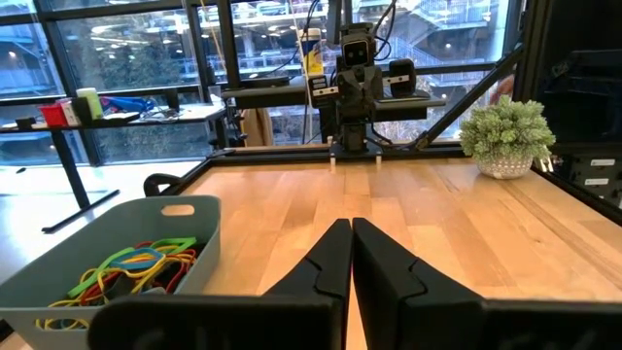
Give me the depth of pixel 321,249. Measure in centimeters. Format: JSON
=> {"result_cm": 8.0}
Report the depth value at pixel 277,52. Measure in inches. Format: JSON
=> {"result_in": 112.0}
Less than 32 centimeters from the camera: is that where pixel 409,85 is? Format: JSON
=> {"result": false}
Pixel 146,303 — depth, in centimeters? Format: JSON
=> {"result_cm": 3.5}
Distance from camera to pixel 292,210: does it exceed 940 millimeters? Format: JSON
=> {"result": false}
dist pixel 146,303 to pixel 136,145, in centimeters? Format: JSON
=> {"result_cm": 400.3}
